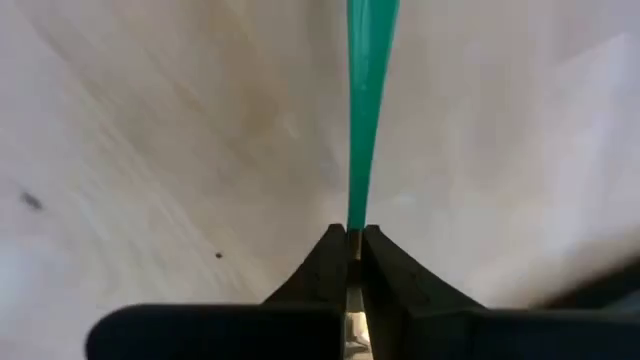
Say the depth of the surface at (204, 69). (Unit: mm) 85
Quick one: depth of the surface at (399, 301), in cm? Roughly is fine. 6
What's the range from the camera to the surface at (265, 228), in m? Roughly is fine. 0.11
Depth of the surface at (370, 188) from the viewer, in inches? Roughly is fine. 5
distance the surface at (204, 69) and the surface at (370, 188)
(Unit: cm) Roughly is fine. 7
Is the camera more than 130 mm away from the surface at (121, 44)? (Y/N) N.
